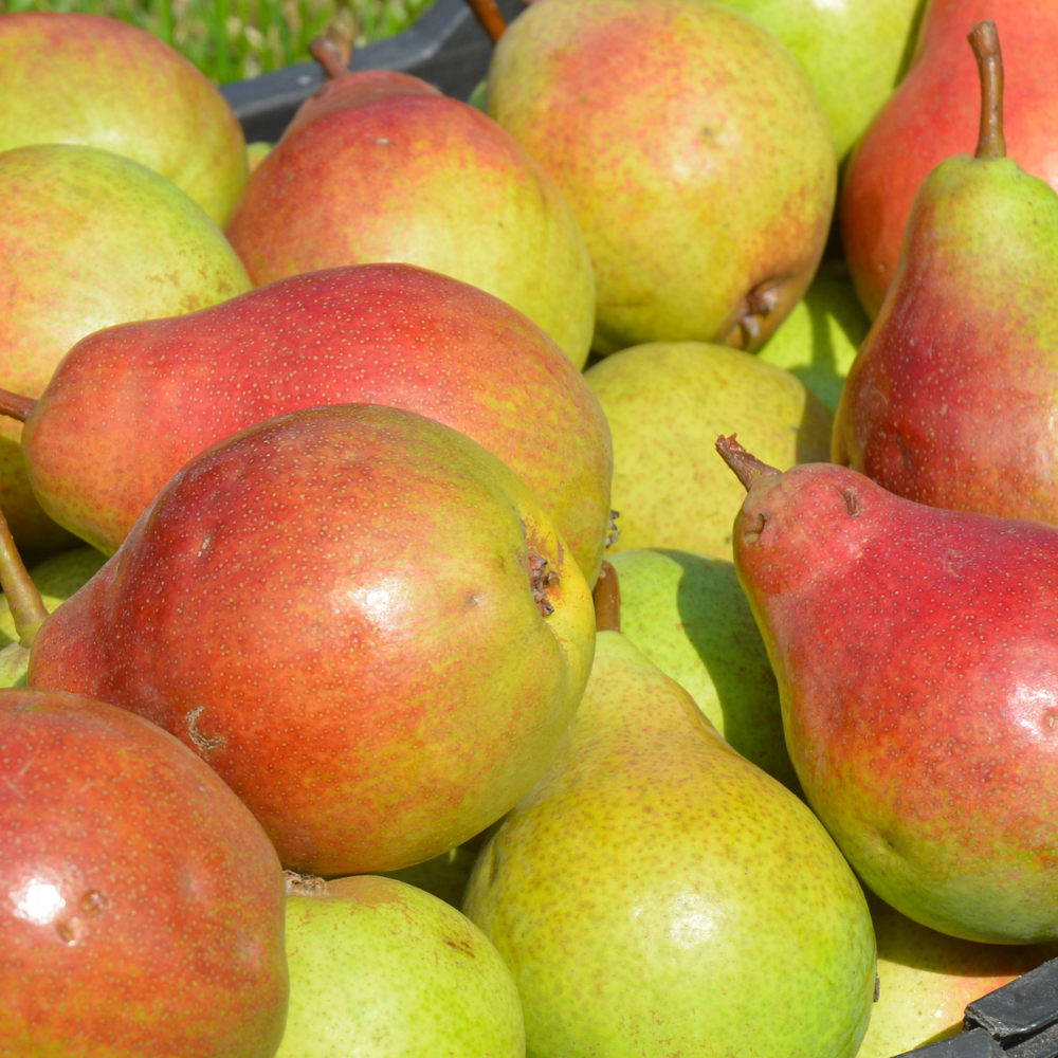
The pear stem at pixel (989,89) is roughly 0.4 cm across.
Physically, the pear stem at pixel (989,89) is about 2.3 cm in length.
The green pear at pixel (685,435) sits 34.4 cm from the camera.
For the pear at pixel (313,366) versus the pear stem at pixel (989,89), the deeper object is the pear stem.
